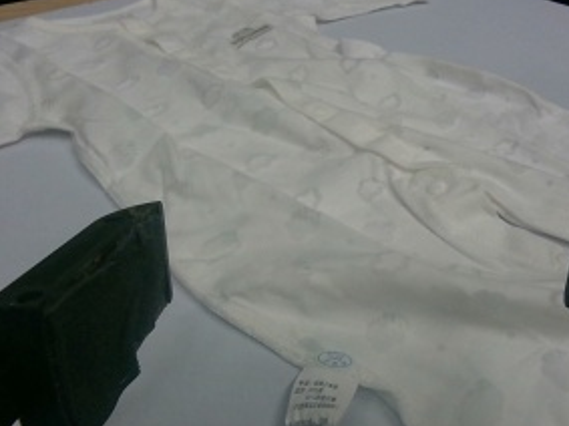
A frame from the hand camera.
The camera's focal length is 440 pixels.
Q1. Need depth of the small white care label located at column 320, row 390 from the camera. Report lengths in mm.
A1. Its depth is about 157 mm.

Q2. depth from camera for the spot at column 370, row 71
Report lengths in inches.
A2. About 13 in from the camera.

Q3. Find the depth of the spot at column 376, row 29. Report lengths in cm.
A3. 39 cm.

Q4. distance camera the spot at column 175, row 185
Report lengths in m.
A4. Its depth is about 0.24 m.

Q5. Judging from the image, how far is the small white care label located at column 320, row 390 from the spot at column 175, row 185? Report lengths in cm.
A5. It comes to 13 cm.

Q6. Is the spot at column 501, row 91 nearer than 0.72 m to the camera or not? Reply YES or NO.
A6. YES.

